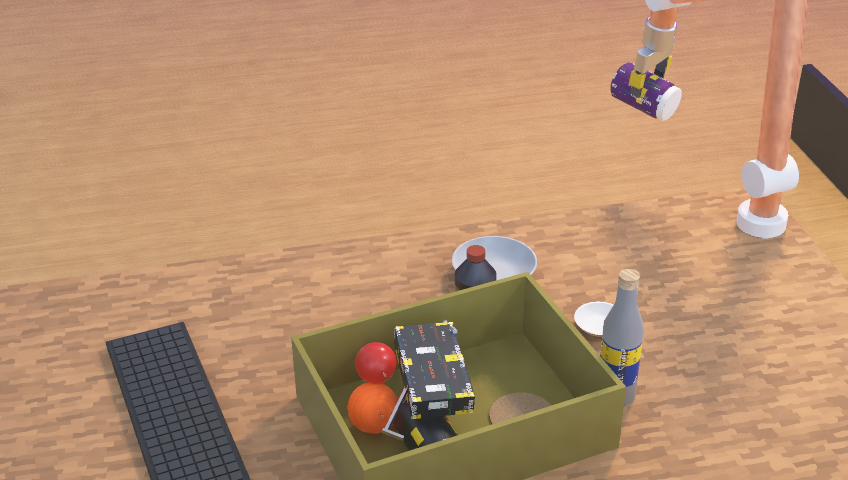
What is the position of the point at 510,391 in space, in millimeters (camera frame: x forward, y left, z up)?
(1890, -135, -236)

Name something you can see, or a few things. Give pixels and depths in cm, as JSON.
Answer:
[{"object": "jar", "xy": [652, 93], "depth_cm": 249.1}, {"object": "hex key", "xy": [393, 416], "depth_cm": 171.0}]

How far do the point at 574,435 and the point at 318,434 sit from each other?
14.91 inches

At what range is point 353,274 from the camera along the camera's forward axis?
214.6 centimetres

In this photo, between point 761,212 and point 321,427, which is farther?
point 761,212

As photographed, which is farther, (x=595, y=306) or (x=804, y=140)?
(x=804, y=140)

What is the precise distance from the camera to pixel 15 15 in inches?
191.37

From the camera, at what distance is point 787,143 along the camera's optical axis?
2.15 metres

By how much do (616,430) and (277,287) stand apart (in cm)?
66.8

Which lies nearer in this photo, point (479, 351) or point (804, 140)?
point (479, 351)

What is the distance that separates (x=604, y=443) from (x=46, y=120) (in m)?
2.94

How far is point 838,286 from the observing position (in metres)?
2.11

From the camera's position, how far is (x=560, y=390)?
74.47 inches

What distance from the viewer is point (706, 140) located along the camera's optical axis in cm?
402.5

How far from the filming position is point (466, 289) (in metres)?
1.91

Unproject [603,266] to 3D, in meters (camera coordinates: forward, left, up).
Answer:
(2.161, -0.320, -0.047)

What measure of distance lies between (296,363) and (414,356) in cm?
18.3

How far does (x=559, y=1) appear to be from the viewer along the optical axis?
16.200 ft
